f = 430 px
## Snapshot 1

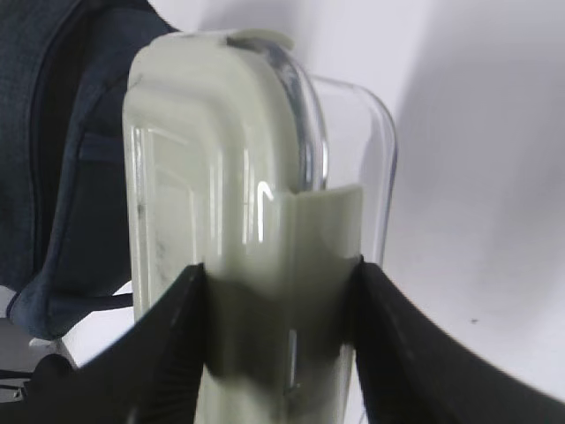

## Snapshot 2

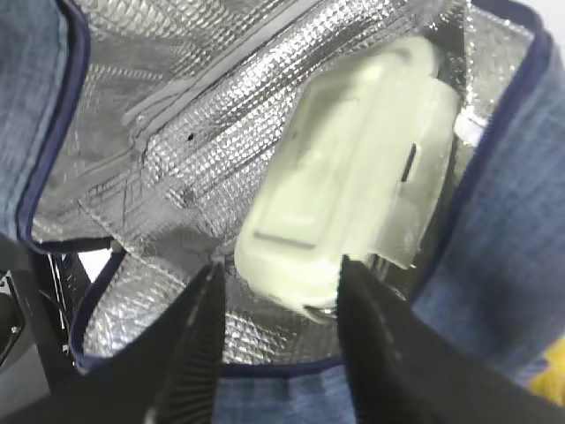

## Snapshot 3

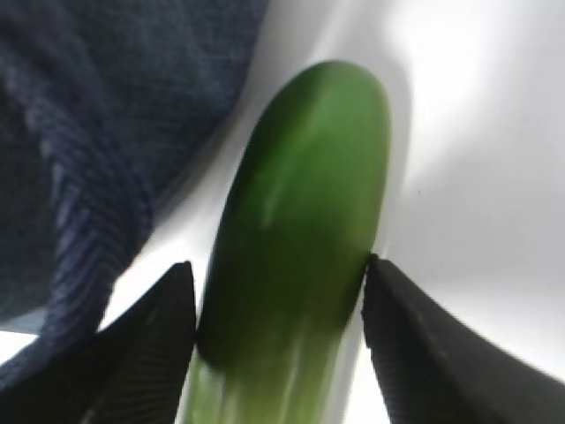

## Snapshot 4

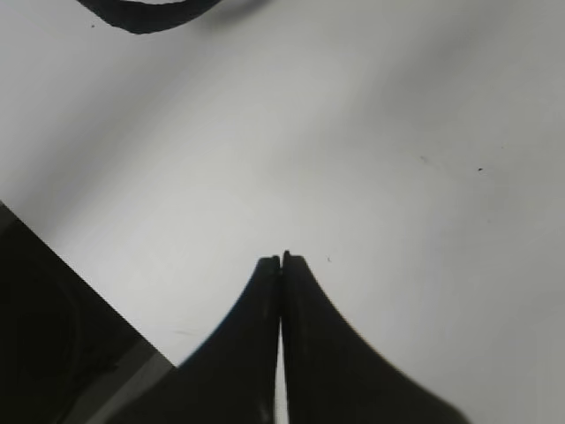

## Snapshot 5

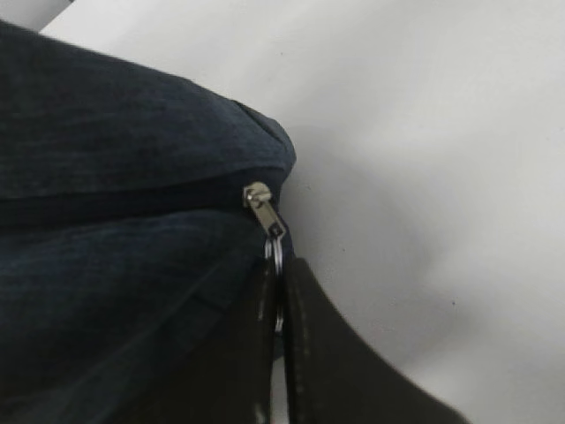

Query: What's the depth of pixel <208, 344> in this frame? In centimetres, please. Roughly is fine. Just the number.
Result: 8
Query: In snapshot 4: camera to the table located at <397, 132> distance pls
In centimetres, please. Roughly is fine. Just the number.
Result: 31
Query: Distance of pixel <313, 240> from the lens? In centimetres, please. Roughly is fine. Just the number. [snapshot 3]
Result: 11
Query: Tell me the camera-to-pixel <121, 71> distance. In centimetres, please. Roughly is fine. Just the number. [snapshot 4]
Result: 31
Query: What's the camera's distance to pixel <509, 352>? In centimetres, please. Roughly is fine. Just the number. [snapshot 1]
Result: 21
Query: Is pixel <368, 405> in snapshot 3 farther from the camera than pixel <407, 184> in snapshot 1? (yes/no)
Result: No
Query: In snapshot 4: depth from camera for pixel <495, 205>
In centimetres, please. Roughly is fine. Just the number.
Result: 31
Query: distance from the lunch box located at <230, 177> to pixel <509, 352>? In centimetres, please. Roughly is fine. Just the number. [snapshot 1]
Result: 19
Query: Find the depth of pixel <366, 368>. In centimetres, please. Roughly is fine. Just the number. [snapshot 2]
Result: 9
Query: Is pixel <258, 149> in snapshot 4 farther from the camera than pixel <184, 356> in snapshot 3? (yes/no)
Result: Yes
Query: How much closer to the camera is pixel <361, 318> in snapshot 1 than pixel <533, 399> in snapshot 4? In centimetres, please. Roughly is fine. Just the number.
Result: 22
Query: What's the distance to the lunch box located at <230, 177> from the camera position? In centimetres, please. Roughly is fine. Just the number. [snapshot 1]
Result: 10
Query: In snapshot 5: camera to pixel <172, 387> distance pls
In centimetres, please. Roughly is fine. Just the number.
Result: 6
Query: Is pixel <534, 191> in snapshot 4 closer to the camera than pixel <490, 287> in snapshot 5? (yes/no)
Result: No
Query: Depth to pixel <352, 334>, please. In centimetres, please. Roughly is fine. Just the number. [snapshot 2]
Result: 10
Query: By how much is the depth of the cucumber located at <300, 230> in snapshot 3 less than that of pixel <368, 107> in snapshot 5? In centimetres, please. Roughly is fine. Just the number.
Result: 14
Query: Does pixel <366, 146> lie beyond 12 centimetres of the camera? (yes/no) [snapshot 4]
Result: Yes
